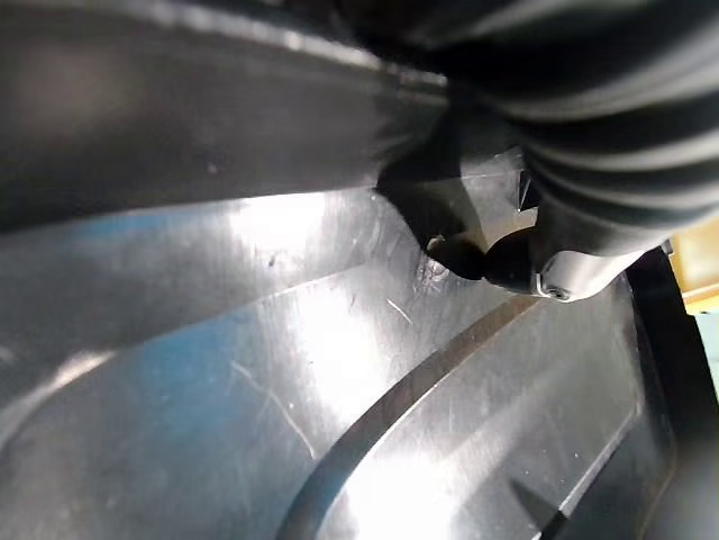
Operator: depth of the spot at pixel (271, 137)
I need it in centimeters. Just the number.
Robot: 6
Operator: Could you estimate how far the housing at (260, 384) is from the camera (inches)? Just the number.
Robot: 3
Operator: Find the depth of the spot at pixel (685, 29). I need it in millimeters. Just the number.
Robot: 47
